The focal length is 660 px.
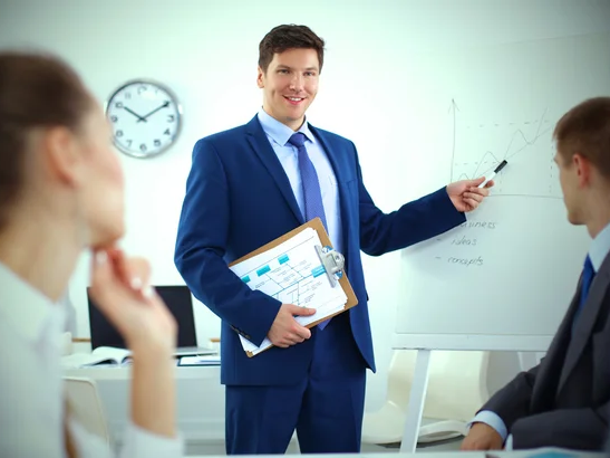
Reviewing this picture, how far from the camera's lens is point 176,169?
3.40 meters

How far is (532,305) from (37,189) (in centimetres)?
151

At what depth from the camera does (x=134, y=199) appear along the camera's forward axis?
337 cm

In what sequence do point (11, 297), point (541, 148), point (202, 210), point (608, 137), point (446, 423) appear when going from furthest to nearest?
1. point (446, 423)
2. point (541, 148)
3. point (202, 210)
4. point (608, 137)
5. point (11, 297)

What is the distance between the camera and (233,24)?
10.9ft

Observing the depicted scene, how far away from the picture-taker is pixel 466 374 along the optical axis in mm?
2568

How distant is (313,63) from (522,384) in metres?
0.86

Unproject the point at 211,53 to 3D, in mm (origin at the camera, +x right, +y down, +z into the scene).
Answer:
(-475, -890, 3361)

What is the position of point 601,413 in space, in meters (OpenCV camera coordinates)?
(0.45, 0.28, 1.01)

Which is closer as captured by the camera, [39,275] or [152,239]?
[39,275]

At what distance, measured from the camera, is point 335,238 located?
1.60m

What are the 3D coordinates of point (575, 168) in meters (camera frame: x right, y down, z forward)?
(0.43, -0.10, 1.07)

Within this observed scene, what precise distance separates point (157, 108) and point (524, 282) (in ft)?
7.10

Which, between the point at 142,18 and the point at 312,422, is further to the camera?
the point at 142,18

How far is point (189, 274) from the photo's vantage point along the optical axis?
1.50 meters

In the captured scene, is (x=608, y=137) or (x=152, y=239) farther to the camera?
(x=152, y=239)

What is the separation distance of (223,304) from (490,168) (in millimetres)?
868

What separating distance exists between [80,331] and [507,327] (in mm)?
2238

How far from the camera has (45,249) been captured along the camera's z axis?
654 millimetres

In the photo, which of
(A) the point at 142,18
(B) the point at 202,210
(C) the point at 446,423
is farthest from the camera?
(A) the point at 142,18

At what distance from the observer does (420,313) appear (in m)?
1.94

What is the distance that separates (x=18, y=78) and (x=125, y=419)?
3.00 metres

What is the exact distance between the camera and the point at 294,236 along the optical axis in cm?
146
